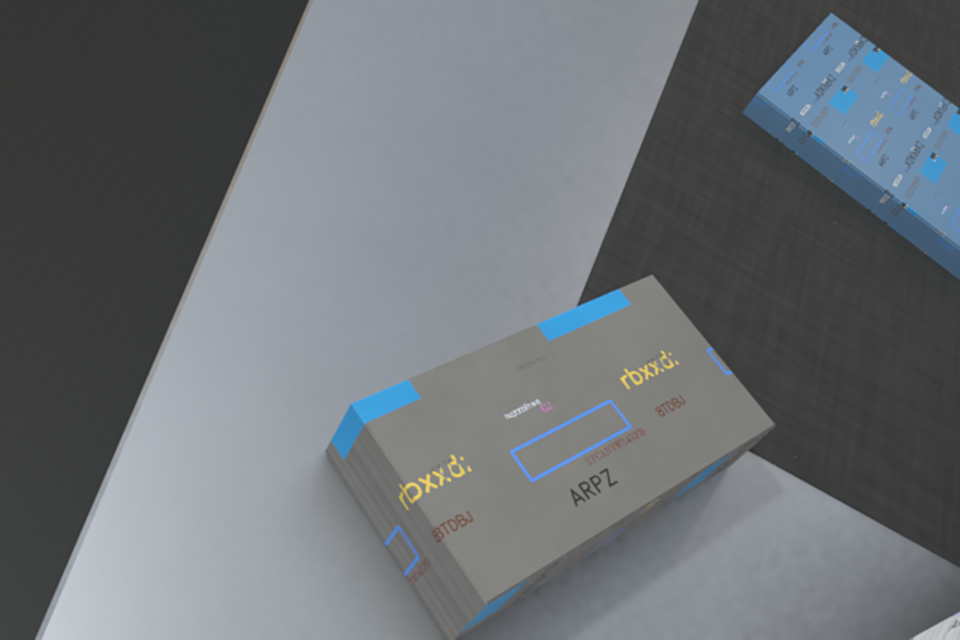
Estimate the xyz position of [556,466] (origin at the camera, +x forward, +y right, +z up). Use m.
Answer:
(0.415, 0.029, -0.055)

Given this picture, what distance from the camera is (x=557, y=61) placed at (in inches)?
24.89

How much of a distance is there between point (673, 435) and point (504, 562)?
102 mm

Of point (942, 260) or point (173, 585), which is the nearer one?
point (173, 585)

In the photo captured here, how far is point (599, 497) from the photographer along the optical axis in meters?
0.41

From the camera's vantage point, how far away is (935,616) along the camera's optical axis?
49.3 centimetres

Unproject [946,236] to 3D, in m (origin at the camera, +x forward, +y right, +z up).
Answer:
(0.645, 0.273, 0.049)

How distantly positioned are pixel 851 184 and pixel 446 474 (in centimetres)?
37.8

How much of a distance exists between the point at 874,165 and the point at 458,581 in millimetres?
414

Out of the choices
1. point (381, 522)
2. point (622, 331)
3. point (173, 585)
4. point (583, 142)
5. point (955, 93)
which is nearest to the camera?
point (173, 585)

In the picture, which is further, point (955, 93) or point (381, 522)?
point (955, 93)

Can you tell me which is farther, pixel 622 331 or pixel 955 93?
pixel 955 93

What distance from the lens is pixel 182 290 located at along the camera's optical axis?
55.53 inches

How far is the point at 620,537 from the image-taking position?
17.88 inches

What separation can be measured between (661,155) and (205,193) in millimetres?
1024

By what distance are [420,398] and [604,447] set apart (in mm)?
76

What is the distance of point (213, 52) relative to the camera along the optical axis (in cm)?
168.5

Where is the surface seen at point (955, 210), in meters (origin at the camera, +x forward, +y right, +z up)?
(0.666, 0.287, 0.066)

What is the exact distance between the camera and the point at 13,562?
3.731ft

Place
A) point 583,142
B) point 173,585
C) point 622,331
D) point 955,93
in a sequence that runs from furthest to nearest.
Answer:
point 955,93, point 583,142, point 622,331, point 173,585

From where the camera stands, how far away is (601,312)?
472mm

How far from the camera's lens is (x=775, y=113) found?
0.66 metres

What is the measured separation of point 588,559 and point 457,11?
331 millimetres
